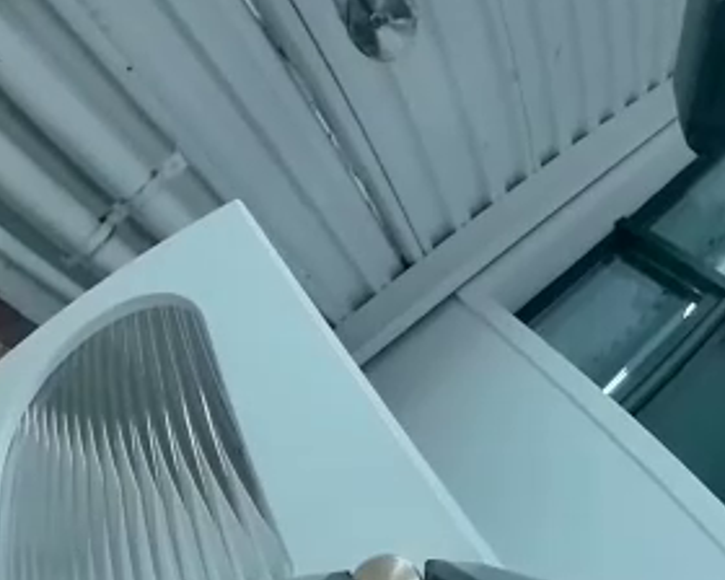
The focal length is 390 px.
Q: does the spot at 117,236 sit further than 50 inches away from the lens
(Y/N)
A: N
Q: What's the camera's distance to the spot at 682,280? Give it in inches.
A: approx. 64.1 inches
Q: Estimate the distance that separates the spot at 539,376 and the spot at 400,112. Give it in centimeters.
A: approx. 112.3 centimeters
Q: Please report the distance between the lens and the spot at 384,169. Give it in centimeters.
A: approx. 155.5 centimeters
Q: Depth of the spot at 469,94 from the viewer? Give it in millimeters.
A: approx. 1547 millimeters
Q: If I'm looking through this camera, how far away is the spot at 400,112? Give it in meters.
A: approx. 1.462 meters
